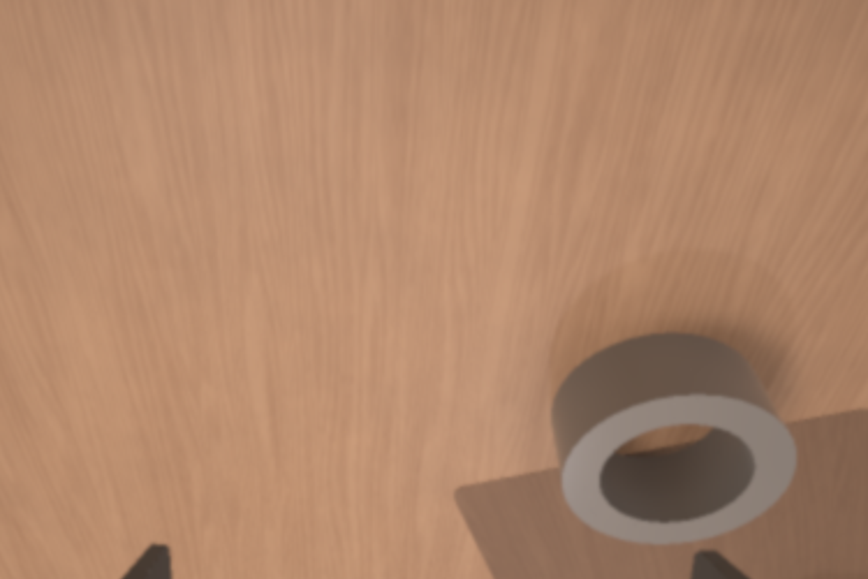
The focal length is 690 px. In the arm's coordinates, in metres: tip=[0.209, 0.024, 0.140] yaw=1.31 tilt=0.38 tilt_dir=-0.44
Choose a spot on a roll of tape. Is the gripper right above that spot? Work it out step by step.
Roll of tape: pixel (681, 478)
Going straight down, the gripper lands at: (435, 147)
Error right in the picture ≈ 0.153 m
Error up in the picture ≈ -0.185 m
Picture right, in the arm's axes = (cos(yaw), sin(yaw)) = (cos(1.31), sin(1.31)) = (0.258, 0.966)
Picture up, in the arm's axes = (-sin(yaw), cos(yaw)) = (-0.966, 0.258)
Move = error right × picture right + error up × picture up = 0.153 × (0.258, 0.966) + (-0.185) × (-0.966, 0.258) = (0.218, 0.100) m
Goal = tip + move = (0.209, 0.024) + (0.218, 0.100) = (0.427, 0.124) m
Length of the move = √(0.218² + 0.100²) = 0.240 m
Lined up (within 0.02 m)? 0.240 ≥ 0.02, so no
